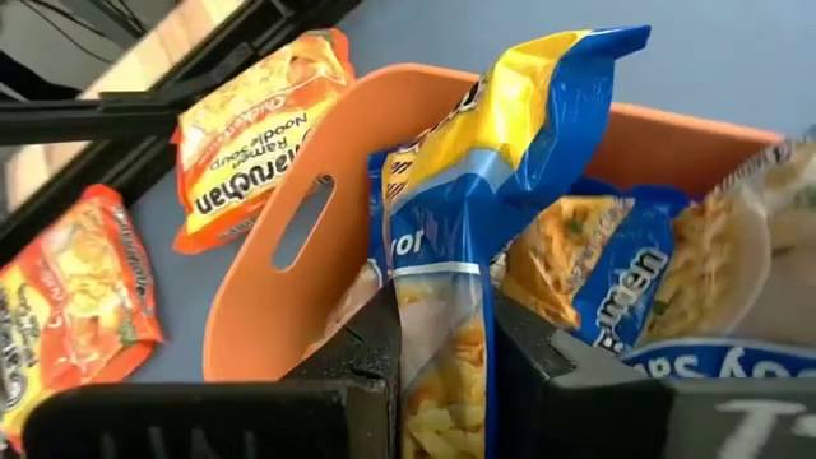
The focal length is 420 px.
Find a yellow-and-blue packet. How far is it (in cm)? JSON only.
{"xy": [492, 191], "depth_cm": 7.7}
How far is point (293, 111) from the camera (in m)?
0.246
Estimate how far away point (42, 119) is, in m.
0.254
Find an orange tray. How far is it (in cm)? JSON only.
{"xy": [274, 274], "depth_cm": 17.3}
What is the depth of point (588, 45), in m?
0.080
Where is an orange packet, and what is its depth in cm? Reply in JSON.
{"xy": [247, 133], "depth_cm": 25.2}
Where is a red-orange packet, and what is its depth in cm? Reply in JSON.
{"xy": [70, 300], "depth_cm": 26.6}
